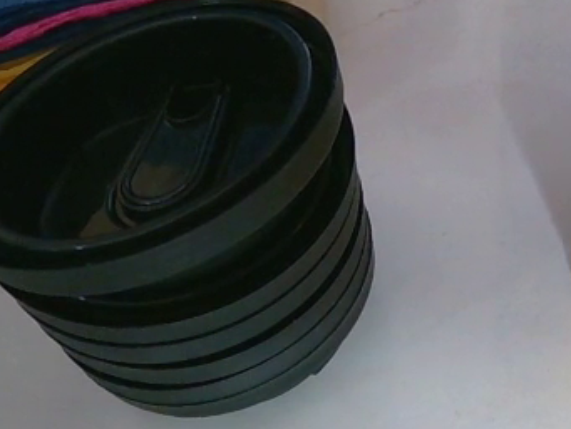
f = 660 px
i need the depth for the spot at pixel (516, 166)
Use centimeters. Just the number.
22.0

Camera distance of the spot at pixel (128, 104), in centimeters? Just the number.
18.2

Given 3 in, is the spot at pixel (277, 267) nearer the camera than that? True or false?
False

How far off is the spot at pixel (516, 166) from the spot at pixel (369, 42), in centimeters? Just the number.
10.0

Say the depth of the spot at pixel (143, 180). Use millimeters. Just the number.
159

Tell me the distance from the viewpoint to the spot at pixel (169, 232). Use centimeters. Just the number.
11.8

